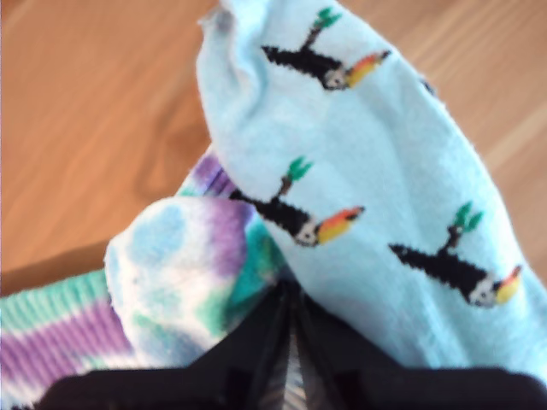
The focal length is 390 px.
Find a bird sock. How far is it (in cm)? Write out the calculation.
Location: (379, 202)
Edge pixels: (290, 265), (460, 130)
Apparent size = sqrt((460 - 290)^2 + (265 - 130)^2) = 217 px
Physical size: about 5.2 cm
Depth = focal length * physical size / apparent size = 390 * 5.2 / 217 = 9.3 cm
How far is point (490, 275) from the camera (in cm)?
8.7
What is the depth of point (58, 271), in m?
0.136
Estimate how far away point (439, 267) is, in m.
0.089
